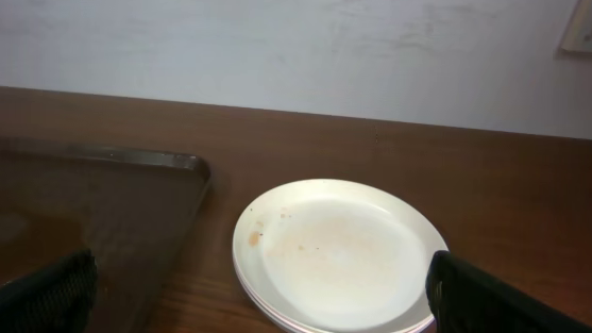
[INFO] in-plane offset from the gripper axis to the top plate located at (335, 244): Right: 7.1 cm, then down: 15.8 cm.
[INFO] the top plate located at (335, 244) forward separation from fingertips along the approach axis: 19.0 cm.
